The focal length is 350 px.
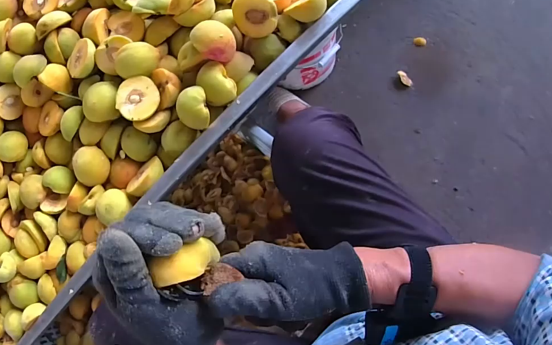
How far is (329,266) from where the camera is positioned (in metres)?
0.272

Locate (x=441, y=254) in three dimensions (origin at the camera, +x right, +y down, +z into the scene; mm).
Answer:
(148, 64, 276)

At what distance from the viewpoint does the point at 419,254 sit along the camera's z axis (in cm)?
28.3

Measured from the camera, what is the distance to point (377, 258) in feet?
0.929

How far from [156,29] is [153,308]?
16.14 inches

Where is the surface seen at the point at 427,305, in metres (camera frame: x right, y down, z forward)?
(0.137, 0.106, 0.267)

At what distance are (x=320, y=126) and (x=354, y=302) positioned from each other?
23.9cm

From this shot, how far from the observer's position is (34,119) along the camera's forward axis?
0.481 metres

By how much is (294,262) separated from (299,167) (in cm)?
17.2

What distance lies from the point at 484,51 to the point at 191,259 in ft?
3.444

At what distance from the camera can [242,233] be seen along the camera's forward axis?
70.2 centimetres

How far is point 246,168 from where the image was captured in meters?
0.758

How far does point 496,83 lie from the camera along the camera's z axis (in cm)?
86.3

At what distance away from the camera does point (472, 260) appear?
0.865ft

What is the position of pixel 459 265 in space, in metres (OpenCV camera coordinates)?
(0.162, 0.070, 0.262)

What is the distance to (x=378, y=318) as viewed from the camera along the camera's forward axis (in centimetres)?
30.0
